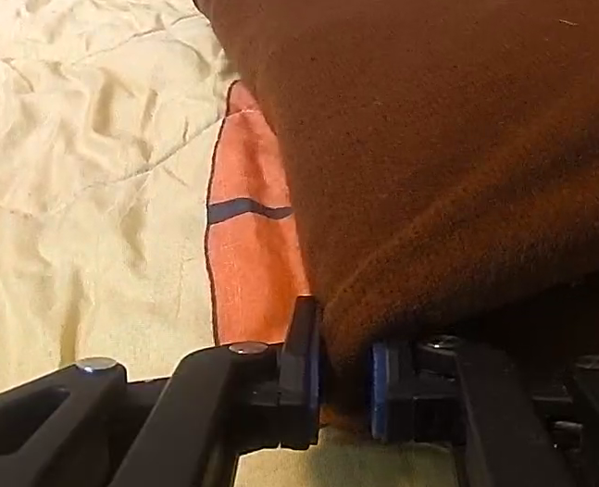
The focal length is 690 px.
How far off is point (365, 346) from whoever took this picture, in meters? 0.12 m or so.
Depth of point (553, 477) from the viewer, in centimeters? Around 7 cm.
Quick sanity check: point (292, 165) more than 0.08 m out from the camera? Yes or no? yes
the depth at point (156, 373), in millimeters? Maybe 177 mm.
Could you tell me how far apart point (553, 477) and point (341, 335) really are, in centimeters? Estimated: 6 cm.
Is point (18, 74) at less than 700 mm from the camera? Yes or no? yes
